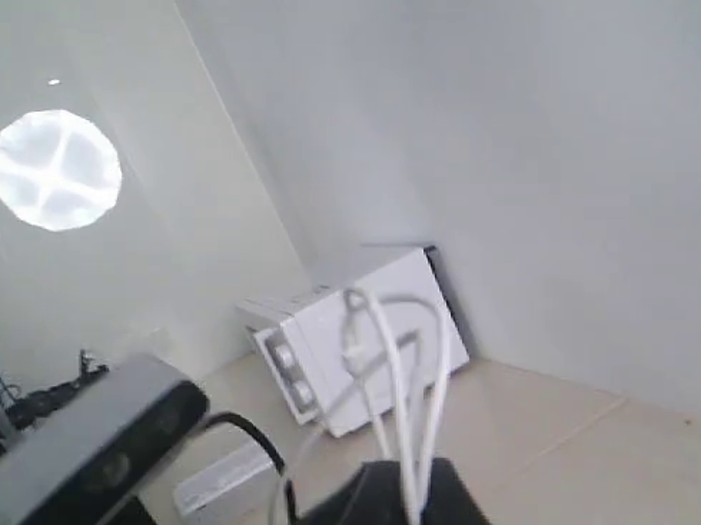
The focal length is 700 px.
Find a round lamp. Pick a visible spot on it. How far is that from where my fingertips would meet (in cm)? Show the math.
Where the fingertips would meet: pixel (407, 513), depth ≈ 12.0 cm
Round lamp: pixel (55, 170), depth ≈ 196.1 cm
Ahead = object depth - fingertip depth = 196.1 - 12.0 = 184.1 cm
Right of the fingertips ≈ -94.8 cm
Down from the fingertips ≈ -43.3 cm
Straight-line distance = √(ahead² + right² + down²) = √(184.1² + (-94.8)² + (-43.3)²) = 211.6 cm
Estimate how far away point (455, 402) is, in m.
1.21
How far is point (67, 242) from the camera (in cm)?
199.5
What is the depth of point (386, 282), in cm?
126.8
